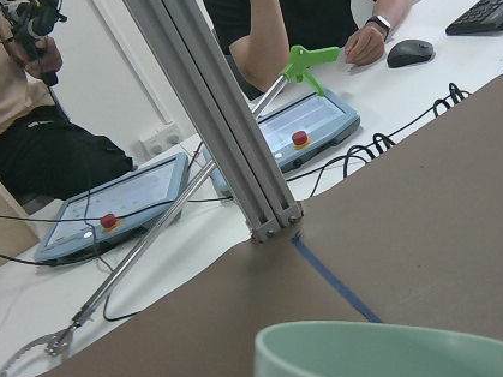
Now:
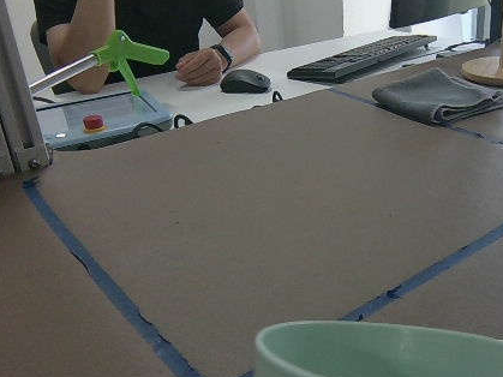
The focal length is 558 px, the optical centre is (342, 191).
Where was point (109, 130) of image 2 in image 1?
[313, 142]
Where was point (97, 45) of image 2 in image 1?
[278, 55]
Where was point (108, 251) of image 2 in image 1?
[378, 302]
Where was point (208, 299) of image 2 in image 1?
hidden
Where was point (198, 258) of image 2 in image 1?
[448, 303]
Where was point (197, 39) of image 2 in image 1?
[350, 9]
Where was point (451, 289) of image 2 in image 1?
out of view
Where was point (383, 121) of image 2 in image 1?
out of view
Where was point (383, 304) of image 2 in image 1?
out of view
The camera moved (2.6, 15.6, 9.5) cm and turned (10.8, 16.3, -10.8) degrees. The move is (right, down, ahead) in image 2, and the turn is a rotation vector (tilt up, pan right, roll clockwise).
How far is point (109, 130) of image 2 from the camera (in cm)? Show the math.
Match in image 1: (313, 142)
Lens distortion: small
Corrected for the turn = (313, 142) rotated by (-10.8, -16.3, 10.8) degrees = (148, 227)
Disparity in y = 227 − 130 = 97 px
Pixels from centre = 227 − 191 = 36 px
Depth = (focal length × move down − pixels from centre × move ahead) ÷ disparity = (558 × 15.6 − 36 × 9.5) ÷ 97 = (8704.8 − 342) ÷ 97 = 8362.8 ÷ 97 = 86.2 cm
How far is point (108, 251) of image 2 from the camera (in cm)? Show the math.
Match in image 1: (378, 302)
Lens distortion: small
Corrected for the turn = (378, 302) rotated by (-10.8, -16.3, 10.8) degrees = (181, 412)
Disparity in y = 412 − 251 = 161 px
Pixels from centre = 412 − 191 = 221 px
Depth = (focal length × move down − pixels from centre × move ahead) ÷ disparity = (558 × 15.6 − 221 × 9.5) ÷ 161 = (8704.8 − 2099.5) ÷ 161 = 6605.3 ÷ 161 = 41.0 cm
